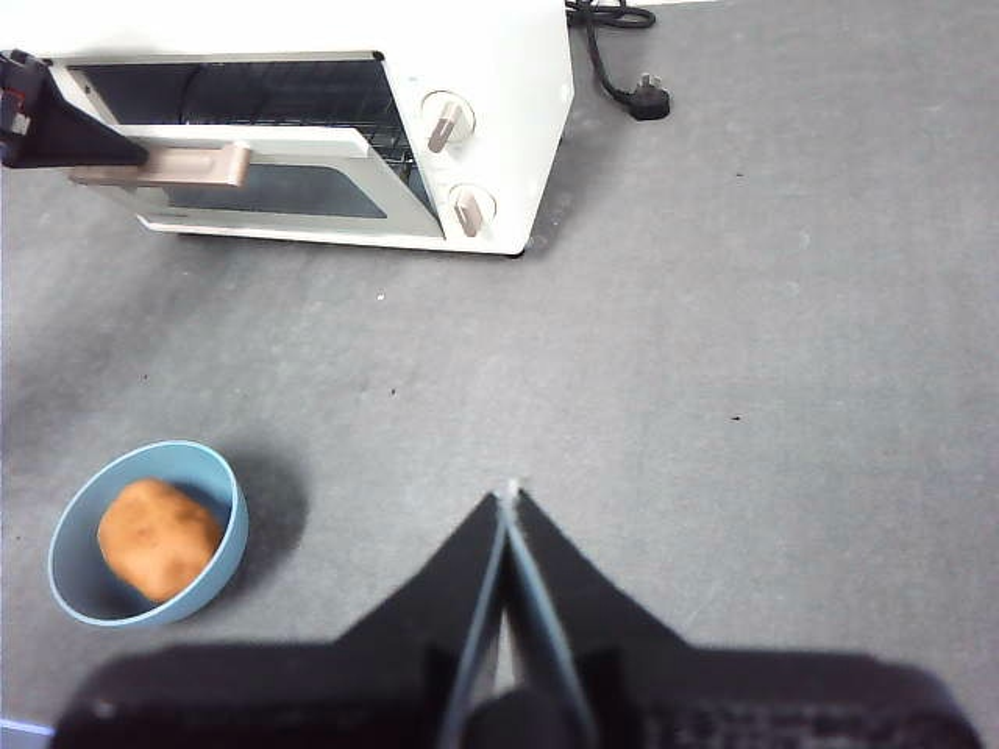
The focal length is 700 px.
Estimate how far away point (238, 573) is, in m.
0.47
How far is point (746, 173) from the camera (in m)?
0.61
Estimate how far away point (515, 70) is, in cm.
48.8
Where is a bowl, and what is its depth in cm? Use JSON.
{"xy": [220, 492], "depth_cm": 47.5}
